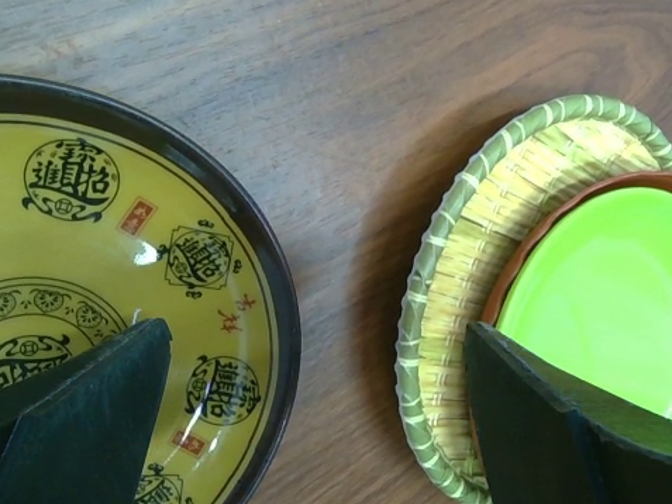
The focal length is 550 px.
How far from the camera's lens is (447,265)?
0.637 ft

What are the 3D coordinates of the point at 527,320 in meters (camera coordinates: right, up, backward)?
(0.073, -0.026, -0.209)

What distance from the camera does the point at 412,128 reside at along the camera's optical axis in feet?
0.648

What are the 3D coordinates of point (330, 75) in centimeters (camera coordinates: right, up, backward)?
(-0.2, 5.8, -17.8)

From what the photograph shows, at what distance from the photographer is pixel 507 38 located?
0.696 feet

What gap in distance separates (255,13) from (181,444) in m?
0.132

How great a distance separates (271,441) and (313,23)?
0.436 ft

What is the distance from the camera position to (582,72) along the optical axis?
0.236 m

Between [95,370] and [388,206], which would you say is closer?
[95,370]

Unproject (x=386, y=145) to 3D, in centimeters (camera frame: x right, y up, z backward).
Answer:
(1.8, 3.8, -19.4)

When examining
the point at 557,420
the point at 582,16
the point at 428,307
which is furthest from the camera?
the point at 582,16

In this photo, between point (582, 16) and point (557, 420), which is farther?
point (582, 16)

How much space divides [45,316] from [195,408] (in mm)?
51

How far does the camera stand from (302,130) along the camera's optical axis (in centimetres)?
17.7

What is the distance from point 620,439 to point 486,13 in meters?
0.177

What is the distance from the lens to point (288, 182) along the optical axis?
178 mm

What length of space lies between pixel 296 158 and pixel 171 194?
0.148 ft

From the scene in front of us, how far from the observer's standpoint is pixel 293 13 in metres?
0.169

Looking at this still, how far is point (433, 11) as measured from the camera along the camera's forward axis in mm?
193

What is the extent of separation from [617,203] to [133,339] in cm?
18.5

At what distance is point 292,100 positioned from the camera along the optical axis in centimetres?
17.4

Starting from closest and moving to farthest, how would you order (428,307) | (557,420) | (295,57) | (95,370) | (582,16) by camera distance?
(557,420) → (95,370) → (295,57) → (428,307) → (582,16)

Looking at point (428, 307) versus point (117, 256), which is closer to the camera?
point (117, 256)
